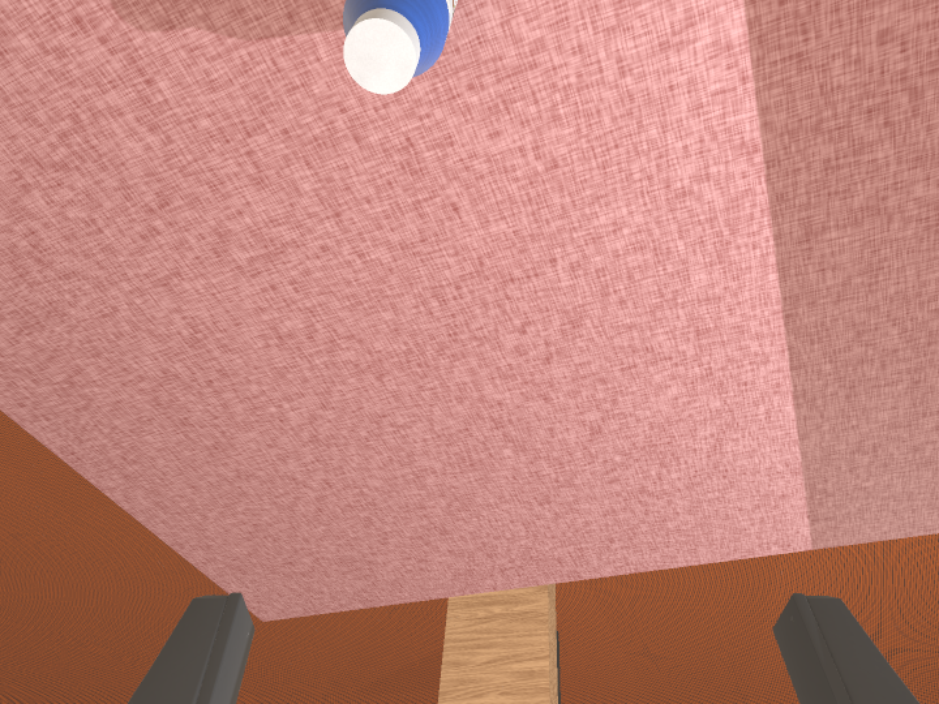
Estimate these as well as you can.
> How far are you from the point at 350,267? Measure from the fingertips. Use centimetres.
40.6 cm
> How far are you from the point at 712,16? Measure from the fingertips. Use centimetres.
36.1 cm
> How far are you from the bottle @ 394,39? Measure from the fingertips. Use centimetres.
22.6 cm
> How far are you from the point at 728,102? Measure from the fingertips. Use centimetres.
36.9 cm
